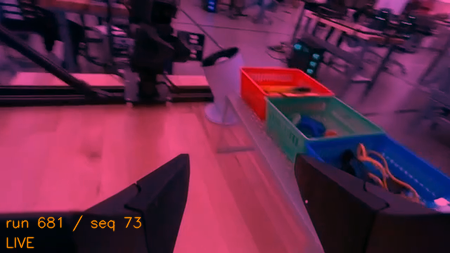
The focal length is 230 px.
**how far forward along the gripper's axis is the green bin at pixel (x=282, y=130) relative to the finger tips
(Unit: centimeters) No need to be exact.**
Close to 22 centimetres.

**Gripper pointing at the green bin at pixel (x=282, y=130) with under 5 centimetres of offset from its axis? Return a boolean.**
false

